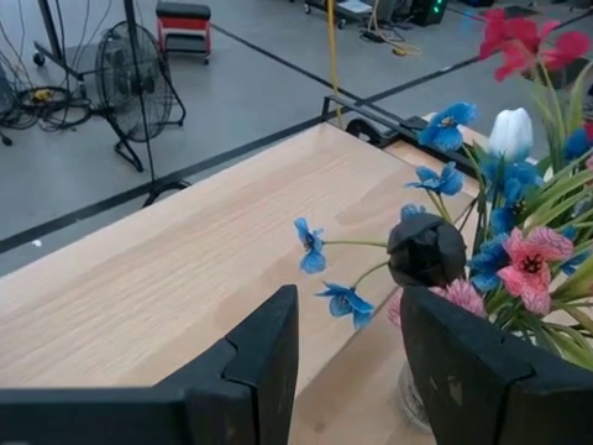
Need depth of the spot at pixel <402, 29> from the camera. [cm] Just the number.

406.2

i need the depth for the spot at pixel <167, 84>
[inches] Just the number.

84.8

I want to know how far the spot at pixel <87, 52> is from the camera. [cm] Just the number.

252.2

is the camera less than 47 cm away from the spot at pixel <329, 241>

yes

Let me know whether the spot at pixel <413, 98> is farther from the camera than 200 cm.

yes

